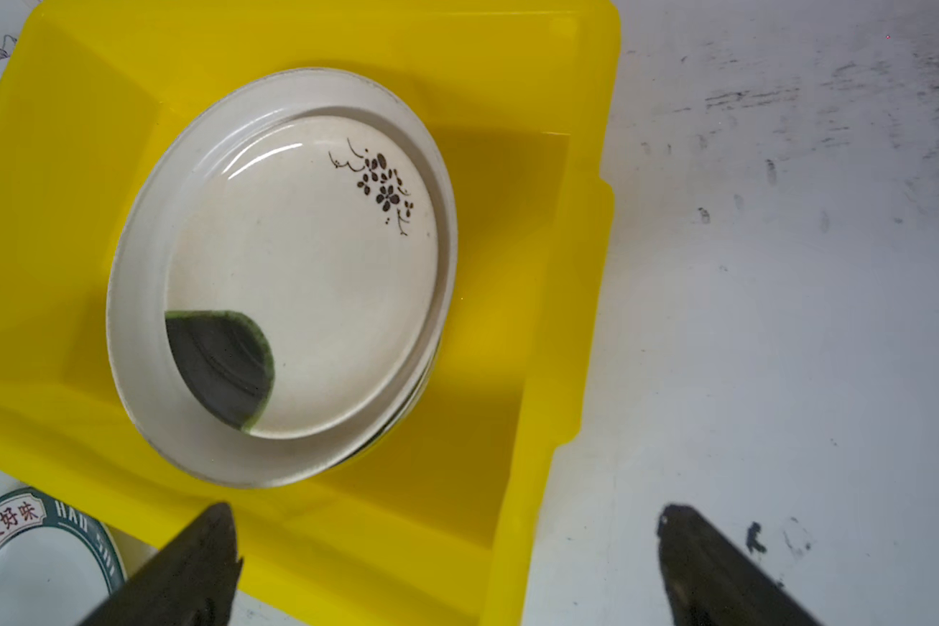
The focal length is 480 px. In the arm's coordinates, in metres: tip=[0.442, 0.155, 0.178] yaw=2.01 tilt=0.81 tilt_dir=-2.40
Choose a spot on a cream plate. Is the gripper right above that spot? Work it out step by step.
Cream plate: at (296, 274)
Where the gripper would land: (502, 480)
Offset right in the picture: about -0.118 m
Offset up in the picture: about 0.086 m
Picture right, in the arm's axes = (cos(yaw), sin(yaw)) = (cos(2.01), sin(2.01)) = (-0.425, 0.905)
Picture up, in the arm's axes = (-sin(yaw), cos(yaw)) = (-0.905, -0.425)
Move = offset right * picture right + offset up * picture up = -0.118 * (-0.425, 0.905) + 0.086 * (-0.905, -0.425) = (-0.028, -0.143) m
New position = tip + move = (0.442, 0.155) + (-0.028, -0.143) = (0.414, 0.012) m
Length of the move = sqrt((-0.028)^2 + (-0.143)^2) = 0.146 m
Lined up (within 0.02 m)? 0.146 >= 0.02, so no
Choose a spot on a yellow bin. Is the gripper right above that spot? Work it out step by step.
Yellow bin: at (43, 184)
Where the gripper would land: (502, 480)
Offset right in the picture: about -0.318 m
Offset up in the picture: about 0.160 m
Picture right, in the arm's axes = (cos(yaw), sin(yaw)) = (cos(2.01), sin(2.01)) = (-0.425, 0.905)
Picture up, in the arm's axes = (-sin(yaw), cos(yaw)) = (-0.905, -0.425)
Move = offset right * picture right + offset up * picture up = -0.318 * (-0.425, 0.905) + 0.160 * (-0.905, -0.425) = (-0.010, -0.356) m
New position = tip + move = (0.442, 0.155) + (-0.010, -0.356) = (0.432, -0.201) m
Length of the move = sqrt((-0.010)^2 + (-0.356)^2) = 0.356 m
Lined up (within 0.02 m)? 0.356 >= 0.02, so no
